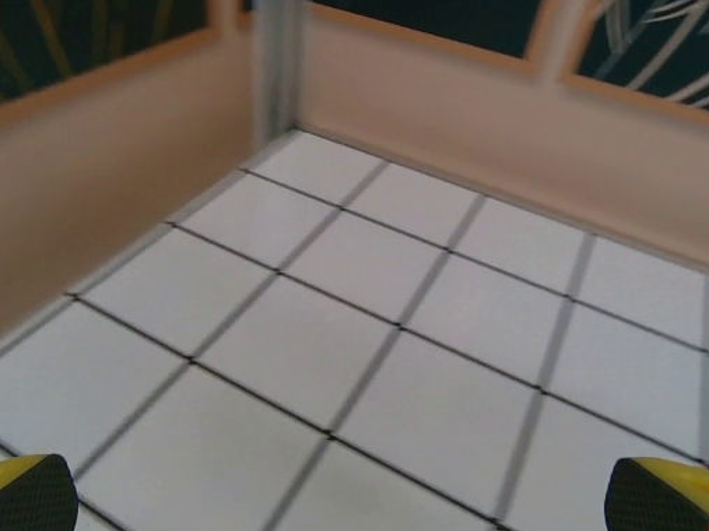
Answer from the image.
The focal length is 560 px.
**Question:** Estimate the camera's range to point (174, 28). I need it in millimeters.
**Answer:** 443

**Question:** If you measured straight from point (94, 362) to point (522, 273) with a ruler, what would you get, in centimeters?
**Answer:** 31.9

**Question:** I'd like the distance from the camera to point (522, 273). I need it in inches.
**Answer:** 17.5

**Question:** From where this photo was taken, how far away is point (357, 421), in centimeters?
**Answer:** 32.3

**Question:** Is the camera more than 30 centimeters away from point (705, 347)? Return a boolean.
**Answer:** true

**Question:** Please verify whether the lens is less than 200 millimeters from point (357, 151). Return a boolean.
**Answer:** false

